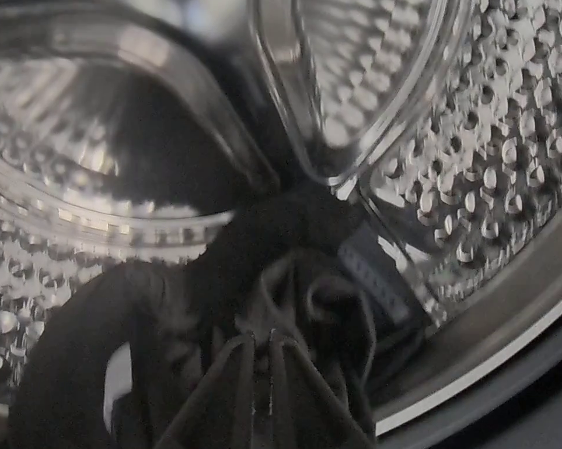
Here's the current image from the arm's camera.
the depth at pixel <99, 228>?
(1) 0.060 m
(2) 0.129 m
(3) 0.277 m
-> 3
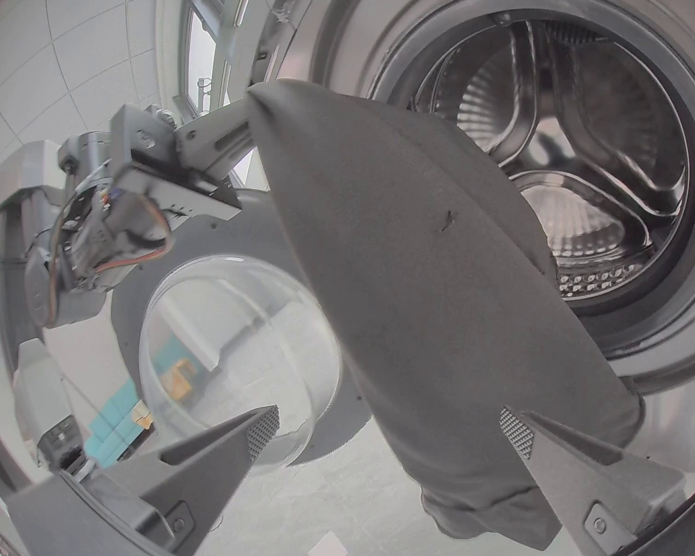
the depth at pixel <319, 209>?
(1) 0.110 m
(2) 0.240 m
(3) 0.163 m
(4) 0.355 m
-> 1
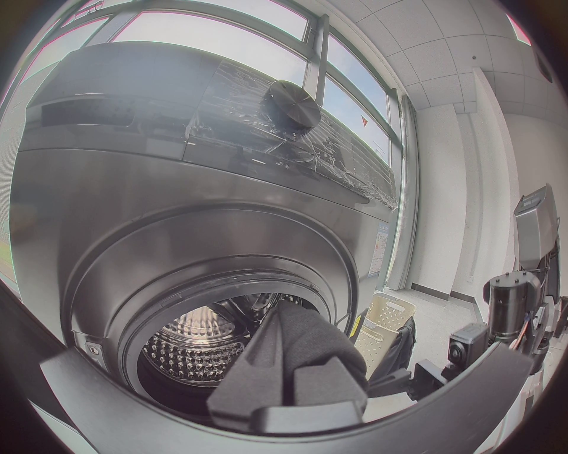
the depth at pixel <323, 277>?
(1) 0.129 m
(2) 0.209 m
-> 2
